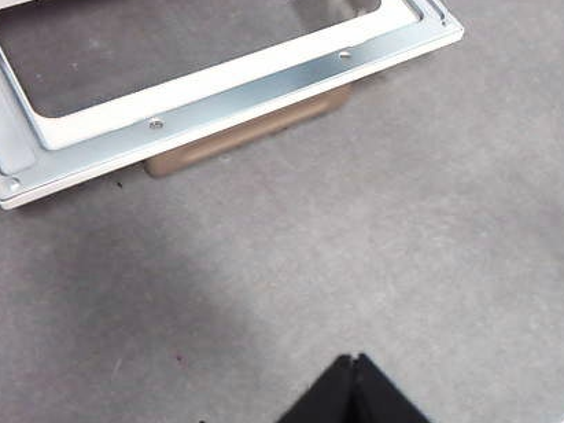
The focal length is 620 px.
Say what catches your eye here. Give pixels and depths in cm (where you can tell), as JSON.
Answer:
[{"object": "open door", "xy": [176, 69]}, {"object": "table", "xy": [452, 236], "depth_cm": 37.9}]

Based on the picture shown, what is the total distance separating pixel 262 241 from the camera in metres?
0.37

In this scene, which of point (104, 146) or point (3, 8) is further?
point (3, 8)

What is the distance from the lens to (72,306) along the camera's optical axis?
1.120 feet

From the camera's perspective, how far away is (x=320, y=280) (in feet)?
1.18

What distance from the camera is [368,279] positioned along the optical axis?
14.23 inches

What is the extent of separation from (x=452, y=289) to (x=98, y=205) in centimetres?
21.1

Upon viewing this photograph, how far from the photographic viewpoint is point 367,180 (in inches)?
15.54

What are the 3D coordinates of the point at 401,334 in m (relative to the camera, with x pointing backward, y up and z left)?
(-0.346, -0.070, -0.067)

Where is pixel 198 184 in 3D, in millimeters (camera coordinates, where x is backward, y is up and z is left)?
(-384, 16, 50)

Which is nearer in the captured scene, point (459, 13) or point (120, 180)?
point (120, 180)

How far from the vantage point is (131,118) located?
346mm

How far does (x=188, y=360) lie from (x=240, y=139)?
14.2 centimetres

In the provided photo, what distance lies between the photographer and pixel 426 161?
406 millimetres

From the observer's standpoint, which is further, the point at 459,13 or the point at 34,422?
the point at 459,13

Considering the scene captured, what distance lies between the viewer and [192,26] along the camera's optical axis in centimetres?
44.3

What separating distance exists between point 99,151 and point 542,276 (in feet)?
0.87

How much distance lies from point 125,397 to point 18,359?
5.6cm
